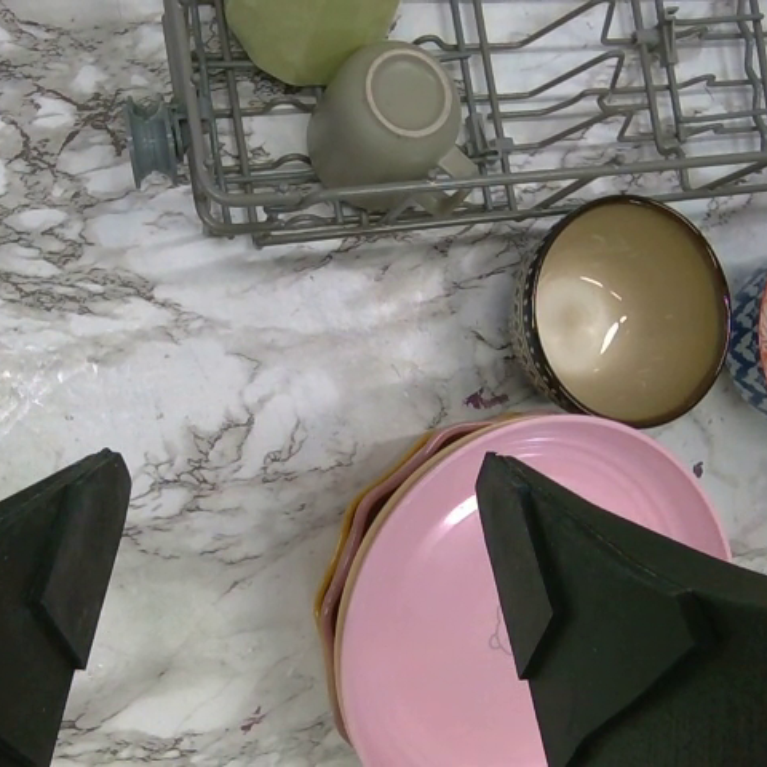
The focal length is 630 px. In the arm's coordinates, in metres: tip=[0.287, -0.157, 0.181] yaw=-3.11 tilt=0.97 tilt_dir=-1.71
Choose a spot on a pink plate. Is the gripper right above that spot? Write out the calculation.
Pink plate: pixel (432, 695)
Spot straight below the gripper: (237, 453)
Offset right in the image: about 0.085 m
Offset up in the image: about -0.109 m
Image right, in the arm's axes = (cos(yaw), sin(yaw)) = (cos(-3.11), sin(-3.11)) = (-1.000, -0.032)
Image up, in the arm's axes = (-sin(yaw), cos(yaw)) = (0.032, -1.000)
Move = offset right * image right + offset up * image up = 0.085 * (-1.000, -0.032) + (-0.109) * (0.032, -1.000) = (-0.088, 0.106) m
Target = tip + move = (0.287, -0.157) + (-0.088, 0.106) = (0.199, -0.051) m
Distance to move = sqrt((-0.088)^2 + 0.106^2) = 0.138 m
Lined up (within 0.02 m)? 0.138 >= 0.02, so no
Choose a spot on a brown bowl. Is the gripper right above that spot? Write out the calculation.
Brown bowl: pixel (620, 315)
Spot straight below the gripper: (237, 453)
Offset right in the image: about 0.209 m
Offset up in the image: about 0.075 m
Image right, in the arm's axes = (cos(yaw), sin(yaw)) = (cos(-3.11), sin(-3.11)) = (-1.000, -0.032)
Image up, in the arm's axes = (-sin(yaw), cos(yaw)) = (0.032, -1.000)
Move = offset right * image right + offset up * image up = 0.209 * (-1.000, -0.032) + 0.075 * (0.032, -1.000) = (-0.207, -0.082) m
Target = tip + move = (0.287, -0.157) + (-0.207, -0.082) = (0.080, -0.239) m
Distance to move = sqrt((-0.207)^2 + (-0.082)^2) = 0.223 m
Lined up (within 0.02 m)? 0.223 >= 0.02, so no
